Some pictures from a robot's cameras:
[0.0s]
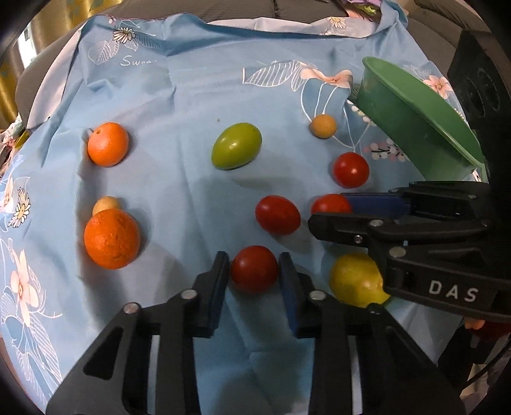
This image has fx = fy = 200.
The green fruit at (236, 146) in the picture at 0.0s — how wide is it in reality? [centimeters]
4.4

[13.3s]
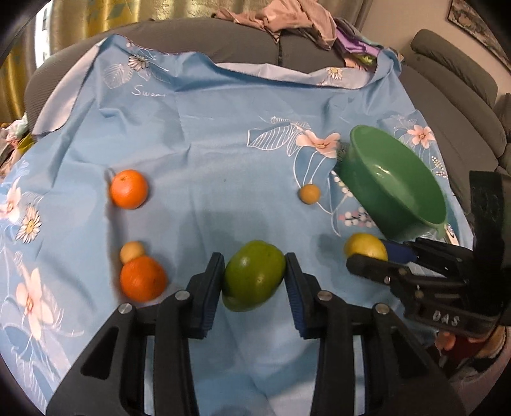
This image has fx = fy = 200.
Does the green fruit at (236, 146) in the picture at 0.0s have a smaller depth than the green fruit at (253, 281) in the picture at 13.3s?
no

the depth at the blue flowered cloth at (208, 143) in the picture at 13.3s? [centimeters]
24.2

